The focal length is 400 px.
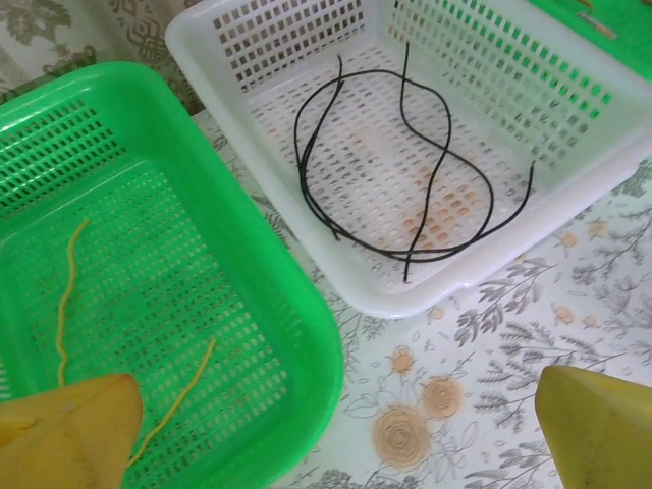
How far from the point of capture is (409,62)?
1.441 feet

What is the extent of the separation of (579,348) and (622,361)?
31mm

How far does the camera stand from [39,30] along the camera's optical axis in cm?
33.0

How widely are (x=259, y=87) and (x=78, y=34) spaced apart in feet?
0.561

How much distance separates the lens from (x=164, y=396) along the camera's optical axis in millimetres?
312

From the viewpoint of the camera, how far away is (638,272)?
1.058 feet

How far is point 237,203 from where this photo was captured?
0.897ft

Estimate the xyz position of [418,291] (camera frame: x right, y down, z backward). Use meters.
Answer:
(0.050, 0.026, -0.225)

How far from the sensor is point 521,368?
0.299 metres

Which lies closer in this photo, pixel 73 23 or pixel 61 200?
pixel 73 23

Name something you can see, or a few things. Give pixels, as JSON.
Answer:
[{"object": "yellow cable", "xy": [64, 296]}, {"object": "black cable", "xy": [428, 194]}, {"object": "white basket", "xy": [204, 61]}]

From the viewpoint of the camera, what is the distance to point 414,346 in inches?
12.36

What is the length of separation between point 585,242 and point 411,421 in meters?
0.212

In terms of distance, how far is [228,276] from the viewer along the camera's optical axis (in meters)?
0.351

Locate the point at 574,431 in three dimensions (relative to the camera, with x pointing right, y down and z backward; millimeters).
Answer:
(50, 38, -80)

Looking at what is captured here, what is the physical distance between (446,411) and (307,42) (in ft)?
1.290

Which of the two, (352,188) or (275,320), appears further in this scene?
(352,188)
